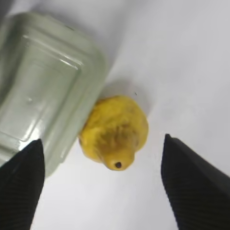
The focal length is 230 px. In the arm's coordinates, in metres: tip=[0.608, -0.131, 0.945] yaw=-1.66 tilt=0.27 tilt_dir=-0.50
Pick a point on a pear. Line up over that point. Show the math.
Pear: pixel (115, 131)
Where the gripper would land: (90, 115)
Gap right in the picture ≈ 0.021 m
Gap up in the picture ≈ -0.012 m
Picture right, in the arm's axes = (cos(yaw), sin(yaw)) = (cos(-1.66), sin(-1.66)) = (-0.089, -0.996)
Picture up, in the arm's axes = (-sin(yaw), cos(yaw)) = (0.996, -0.089)
Move = gap right × picture right + gap up × picture up = 0.021 × (-0.089, -0.996) + (-0.012) × (0.996, -0.089) = (-0.014, -0.020) m
New position = tip + move = (0.608, -0.131) + (-0.014, -0.020) = (0.594, -0.151) m
Distance to move = √((-0.014)² + (-0.020)²) = 0.024 m
Lined up to begin with (within 0.02 m)? 0.024 ≥ 0.02, so no
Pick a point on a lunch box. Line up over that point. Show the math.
Lunch box: pixel (38, 105)
Where the gripper would land: (90, 115)
Gap right in the picture ≈ -0.045 m
Gap up in the picture ≈ 0.011 m
Picture right, in the arm's axes = (cos(yaw), sin(yaw)) = (cos(-1.66), sin(-1.66)) = (-0.089, -0.996)
Picture up, in the arm's axes = (-sin(yaw), cos(yaw)) = (0.996, -0.089)
Move = gap right × picture right + gap up × picture up = -0.045 × (-0.089, -0.996) + 0.011 × (0.996, -0.089) = (0.015, 0.044) m
New position = tip + move = (0.608, -0.131) + (0.015, 0.044) = (0.623, -0.087) m
Distance to move = √(0.015² + 0.044²) = 0.046 m
Lined up to begin with (within 0.02 m)? 0.046 ≥ 0.02, so no
